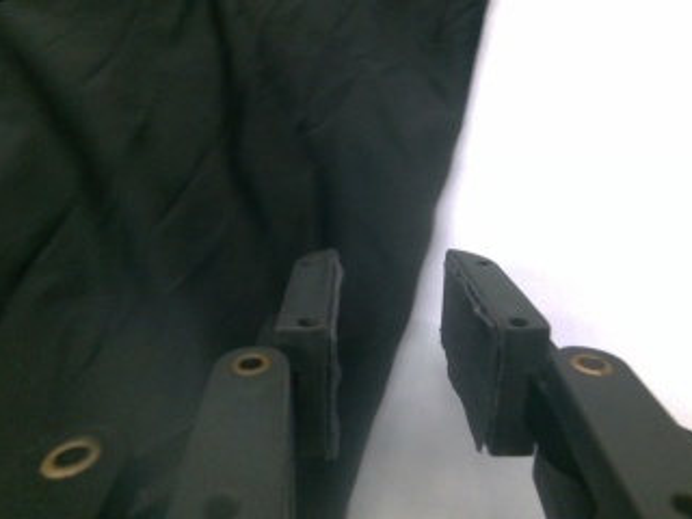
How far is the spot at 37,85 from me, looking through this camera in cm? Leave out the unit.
17.8
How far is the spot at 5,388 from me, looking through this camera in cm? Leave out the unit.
12.5
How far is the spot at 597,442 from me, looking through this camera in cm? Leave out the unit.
5.3
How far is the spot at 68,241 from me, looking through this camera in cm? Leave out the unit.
15.0
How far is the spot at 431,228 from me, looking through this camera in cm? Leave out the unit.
14.1
